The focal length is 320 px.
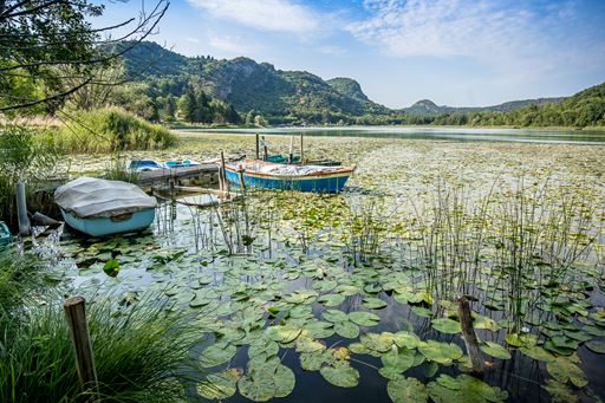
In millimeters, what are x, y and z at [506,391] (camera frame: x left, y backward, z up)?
(-1526, -2436, -1413)

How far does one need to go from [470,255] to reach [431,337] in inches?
91.4

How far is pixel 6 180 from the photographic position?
23.0 ft

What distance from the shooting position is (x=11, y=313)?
2.66 metres

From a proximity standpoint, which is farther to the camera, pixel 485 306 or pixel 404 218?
pixel 404 218

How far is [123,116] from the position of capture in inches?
749

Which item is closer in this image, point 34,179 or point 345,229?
point 345,229

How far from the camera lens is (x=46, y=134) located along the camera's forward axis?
8649mm

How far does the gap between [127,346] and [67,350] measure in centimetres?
30

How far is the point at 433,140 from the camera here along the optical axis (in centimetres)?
3593

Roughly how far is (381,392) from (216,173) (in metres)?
11.7

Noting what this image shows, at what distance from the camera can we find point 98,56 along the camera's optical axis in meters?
4.81

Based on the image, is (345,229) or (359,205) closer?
(345,229)

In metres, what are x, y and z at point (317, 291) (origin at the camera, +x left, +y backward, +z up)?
(-0.19, -4.03, -1.10)

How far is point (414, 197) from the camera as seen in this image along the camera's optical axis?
8671mm

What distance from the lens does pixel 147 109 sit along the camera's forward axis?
3882 centimetres

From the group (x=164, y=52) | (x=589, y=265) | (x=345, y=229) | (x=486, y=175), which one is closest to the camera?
(x=164, y=52)

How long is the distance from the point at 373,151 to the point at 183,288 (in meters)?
19.9

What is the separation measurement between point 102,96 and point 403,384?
27.8 metres

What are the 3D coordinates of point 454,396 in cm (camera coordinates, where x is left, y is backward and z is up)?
(-110, -237, -140)

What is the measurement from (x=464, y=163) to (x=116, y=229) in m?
15.3

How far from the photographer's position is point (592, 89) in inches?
2490

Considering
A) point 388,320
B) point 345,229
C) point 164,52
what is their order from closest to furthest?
point 164,52
point 388,320
point 345,229
